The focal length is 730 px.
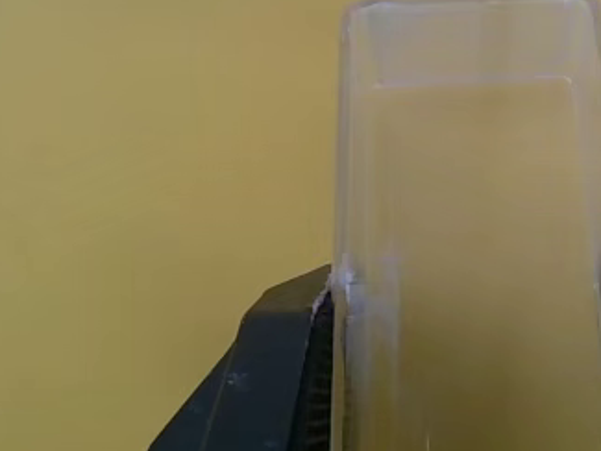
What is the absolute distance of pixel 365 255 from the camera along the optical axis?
10.5cm

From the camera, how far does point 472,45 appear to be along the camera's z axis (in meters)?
0.113

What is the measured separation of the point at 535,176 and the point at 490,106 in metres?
0.014

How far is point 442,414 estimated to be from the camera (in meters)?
0.091

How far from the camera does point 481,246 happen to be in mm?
102

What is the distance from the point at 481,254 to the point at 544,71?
0.032 meters

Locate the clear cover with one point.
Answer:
(478, 281)

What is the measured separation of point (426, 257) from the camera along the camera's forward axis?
103mm

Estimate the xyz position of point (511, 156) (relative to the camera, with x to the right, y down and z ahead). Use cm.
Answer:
(3.2, -1.1, 10.7)

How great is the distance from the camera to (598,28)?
10.8 centimetres

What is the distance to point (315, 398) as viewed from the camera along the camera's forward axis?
0.073 m

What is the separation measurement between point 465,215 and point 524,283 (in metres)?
0.014

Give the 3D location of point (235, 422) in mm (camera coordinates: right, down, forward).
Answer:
(-6, 18, 67)

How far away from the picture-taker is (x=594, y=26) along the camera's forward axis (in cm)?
10.8
